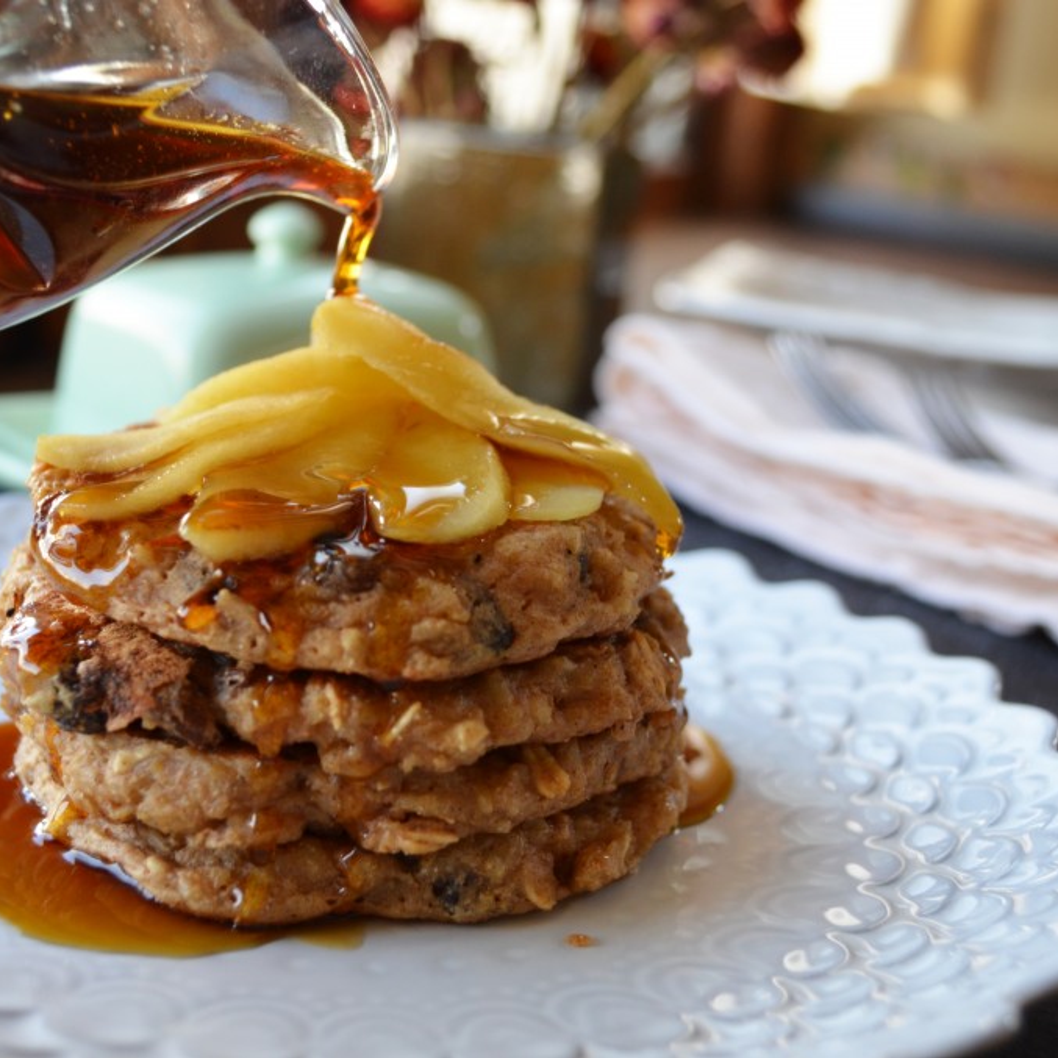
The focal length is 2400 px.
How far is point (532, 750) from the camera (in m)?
0.36
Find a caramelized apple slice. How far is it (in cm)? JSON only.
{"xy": [486, 403], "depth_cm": 37.8}
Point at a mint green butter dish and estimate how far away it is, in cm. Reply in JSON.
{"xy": [191, 336], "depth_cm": 54.1}
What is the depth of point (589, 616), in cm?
36.6
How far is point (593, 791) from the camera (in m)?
0.37
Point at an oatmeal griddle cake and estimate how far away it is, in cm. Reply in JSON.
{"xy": [352, 644], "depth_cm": 34.7}
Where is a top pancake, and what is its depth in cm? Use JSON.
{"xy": [364, 589], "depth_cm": 35.1}
